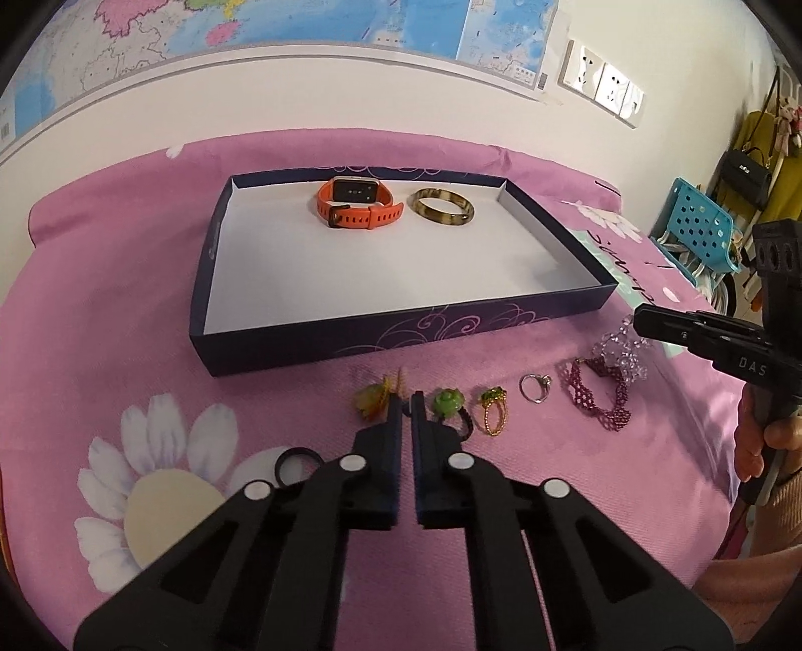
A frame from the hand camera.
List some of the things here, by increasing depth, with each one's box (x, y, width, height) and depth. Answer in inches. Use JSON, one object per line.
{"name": "gold beaded ring", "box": [480, 387, 28, 50], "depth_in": 5.9}
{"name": "dark red beaded bracelet", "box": [568, 357, 63, 74], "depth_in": 6.2}
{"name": "orange smart watch", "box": [317, 177, 87, 52], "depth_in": 10.2}
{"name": "brown bangle bracelet", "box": [410, 188, 65, 38], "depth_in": 10.7}

